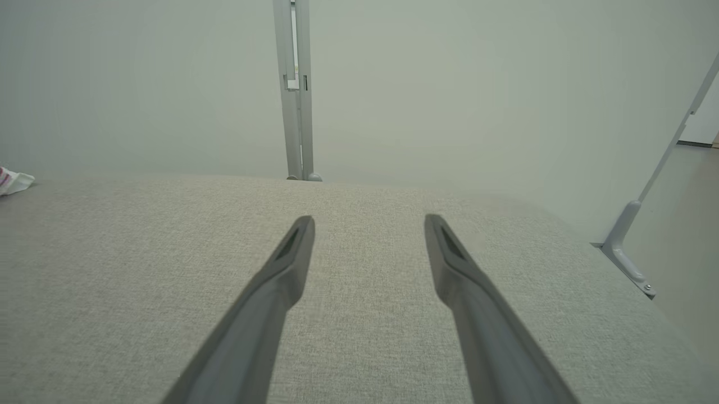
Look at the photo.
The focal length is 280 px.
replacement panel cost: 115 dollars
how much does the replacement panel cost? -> 115 dollars
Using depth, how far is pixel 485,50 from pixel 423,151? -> 25.1cm.
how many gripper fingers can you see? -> there are two gripper fingers.
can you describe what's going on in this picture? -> two grey gripper fingers reach out over a wide, speckled grey surface with nothing between them. pale panels stand behind it, with a vertical metal strip near the middle and a slanted metal piece over on the right. a bit of something white and pinkish pokes in at the left edge.
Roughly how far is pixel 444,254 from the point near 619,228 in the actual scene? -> 107.8cm.
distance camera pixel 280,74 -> 61.2cm.
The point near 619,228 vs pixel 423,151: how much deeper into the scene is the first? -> 13.0cm.
